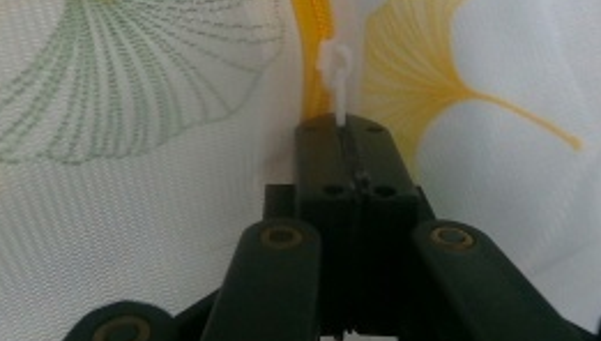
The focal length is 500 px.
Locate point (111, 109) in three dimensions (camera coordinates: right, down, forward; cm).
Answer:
(-4.3, -1.4, 11.2)

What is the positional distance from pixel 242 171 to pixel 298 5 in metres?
0.042

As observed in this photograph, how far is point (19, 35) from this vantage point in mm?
106

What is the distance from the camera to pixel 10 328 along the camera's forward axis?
11.4 cm

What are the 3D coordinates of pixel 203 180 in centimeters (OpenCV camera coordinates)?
(-2.3, 0.2, 11.9)

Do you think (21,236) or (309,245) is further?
(21,236)

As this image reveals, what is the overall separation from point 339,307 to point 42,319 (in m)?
0.074

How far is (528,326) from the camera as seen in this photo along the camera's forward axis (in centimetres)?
5.9

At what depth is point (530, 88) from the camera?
13.2cm

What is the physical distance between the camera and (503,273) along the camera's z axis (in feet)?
0.223

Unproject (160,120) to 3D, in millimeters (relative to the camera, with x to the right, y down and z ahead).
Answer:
(-33, -12, 114)

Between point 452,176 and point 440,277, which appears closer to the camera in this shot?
point 440,277

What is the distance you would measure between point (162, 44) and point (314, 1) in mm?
37

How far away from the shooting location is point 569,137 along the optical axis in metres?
0.136

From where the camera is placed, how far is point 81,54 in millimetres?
109

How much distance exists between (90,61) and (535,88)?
0.111 meters

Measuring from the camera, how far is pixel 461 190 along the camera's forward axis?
13.2 centimetres

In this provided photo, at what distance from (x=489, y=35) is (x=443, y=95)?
2.0 cm

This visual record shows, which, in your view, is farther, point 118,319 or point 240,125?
point 240,125

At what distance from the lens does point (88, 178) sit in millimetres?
113

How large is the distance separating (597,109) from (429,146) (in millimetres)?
49
